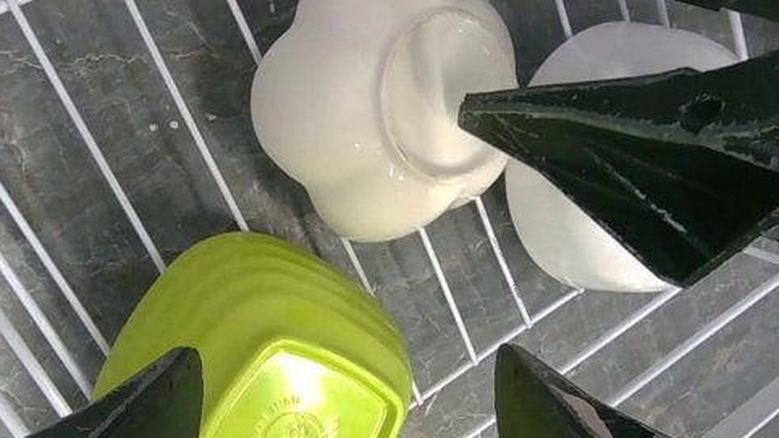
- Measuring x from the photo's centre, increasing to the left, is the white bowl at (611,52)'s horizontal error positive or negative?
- negative
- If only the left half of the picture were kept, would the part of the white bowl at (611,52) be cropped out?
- yes
